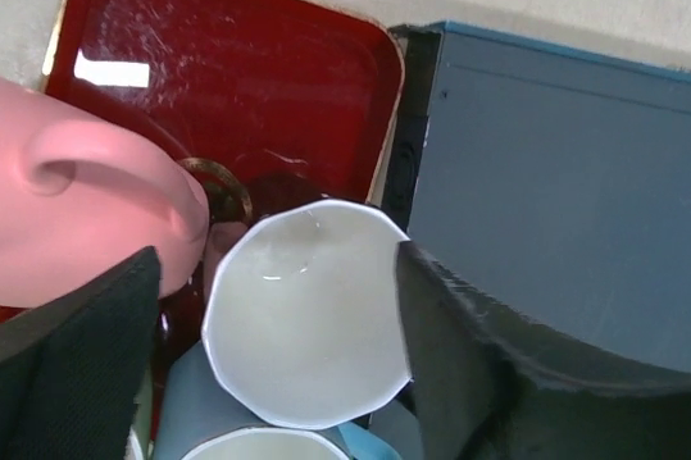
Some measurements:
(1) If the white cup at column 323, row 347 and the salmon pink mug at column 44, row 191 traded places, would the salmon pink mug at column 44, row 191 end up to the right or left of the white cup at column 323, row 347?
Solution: Right.
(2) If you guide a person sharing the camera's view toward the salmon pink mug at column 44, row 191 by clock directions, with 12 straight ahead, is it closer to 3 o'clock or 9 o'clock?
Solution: 9 o'clock.
